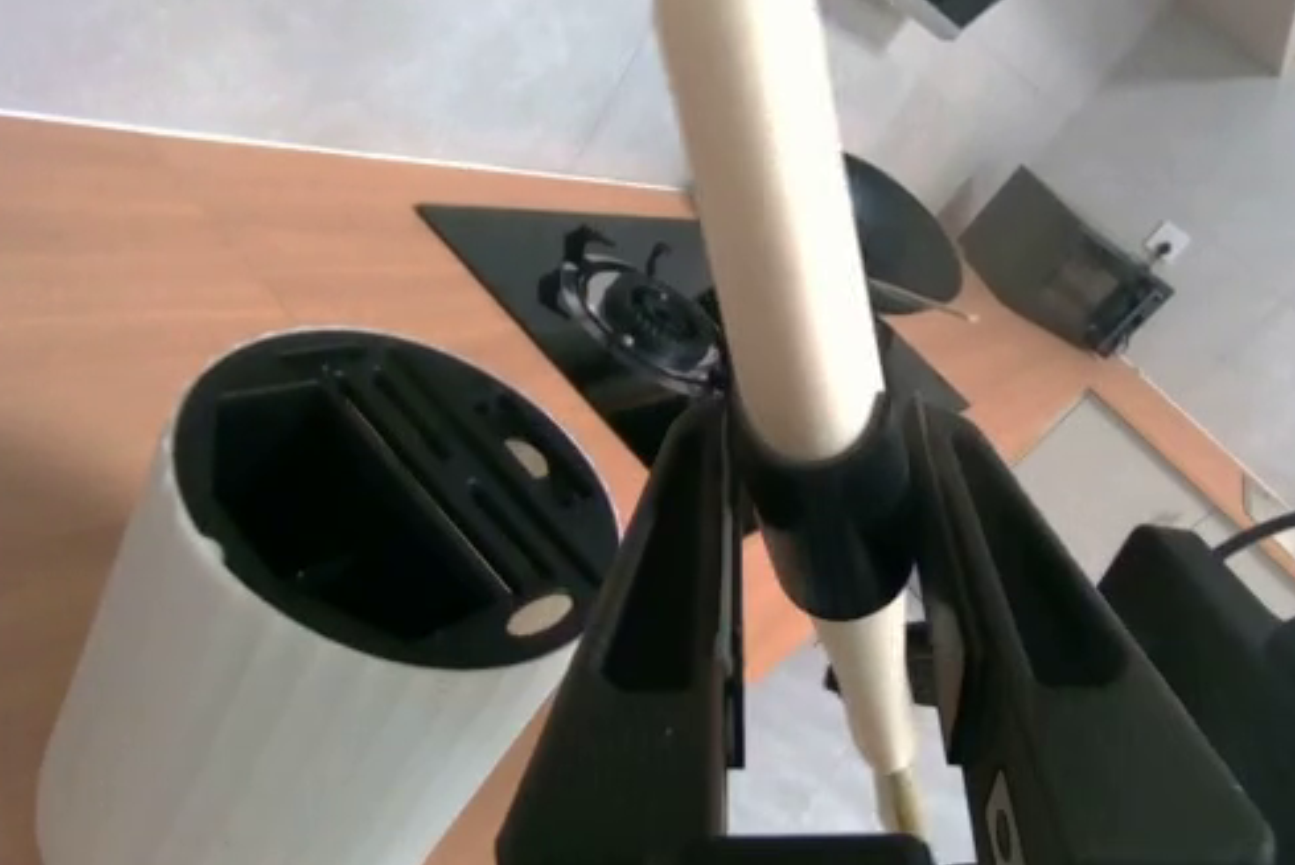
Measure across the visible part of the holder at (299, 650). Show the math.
Physical span ≈ 12.6 cm
Endpoints: (111, 578), (518, 734)
Span in the image = √((518 - 111)² + (734 - 578)²) = 436 px
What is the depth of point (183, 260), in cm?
56.7
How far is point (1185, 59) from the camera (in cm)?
195.5
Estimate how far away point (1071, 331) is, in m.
1.992
